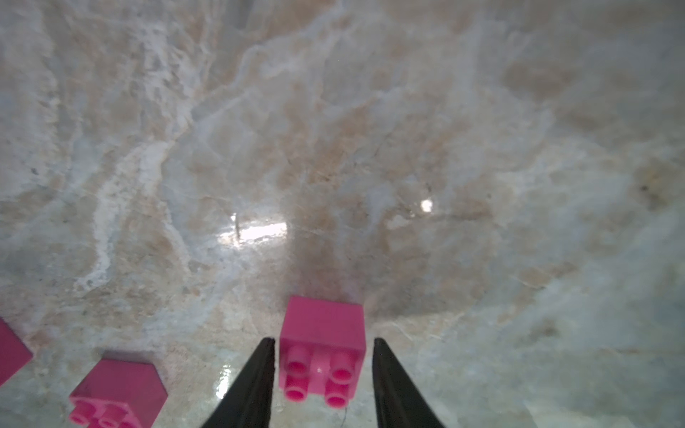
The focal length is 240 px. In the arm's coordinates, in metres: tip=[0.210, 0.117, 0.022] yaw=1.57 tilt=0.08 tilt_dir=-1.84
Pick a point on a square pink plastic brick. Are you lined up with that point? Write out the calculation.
Square pink plastic brick: pixel (322, 333)
Spot straight below the gripper: (330, 351)
Gap right in the picture ≈ -0.003 m
Gap up in the picture ≈ 0.012 m
Picture right, in the arm's axes = (cos(yaw), sin(yaw)) = (cos(1.57), sin(1.57)) = (0.001, 1.000)
Picture up, in the arm's axes = (-sin(yaw), cos(yaw)) = (-1.000, 0.001)
Move = gap right · picture right + gap up · picture up = -0.003 · (0.001, 1.000) + 0.012 · (-1.000, 0.001) = (-0.012, -0.003) m
Goal = tip + move = (0.210, 0.117) + (-0.012, -0.003) = (0.198, 0.114) m
Distance to move = √((-0.012)² + (-0.003)²) = 0.012 m
Lined up (within 0.02 m)? 0.012 < 0.02, so yes
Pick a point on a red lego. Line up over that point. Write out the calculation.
Red lego: pixel (120, 396)
Spot straight below the gripper: (330, 351)
Gap right in the picture ≈ -0.105 m
Gap up in the picture ≈ -0.043 m
Picture right, in the arm's axes = (cos(yaw), sin(yaw)) = (cos(1.57), sin(1.57)) = (0.001, 1.000)
Picture up, in the arm's axes = (-sin(yaw), cos(yaw)) = (-1.000, 0.001)
Move = gap right · picture right + gap up · picture up = -0.105 · (0.001, 1.000) + (-0.043) · (-1.000, 0.001) = (0.043, -0.105) m
Goal = tip + move = (0.210, 0.117) + (0.043, -0.105) = (0.253, 0.012) m
Distance to move = √(0.043² + (-0.105)²) = 0.113 m
Lined up before moving (within 0.02 m)? 0.113 ≥ 0.02, so no
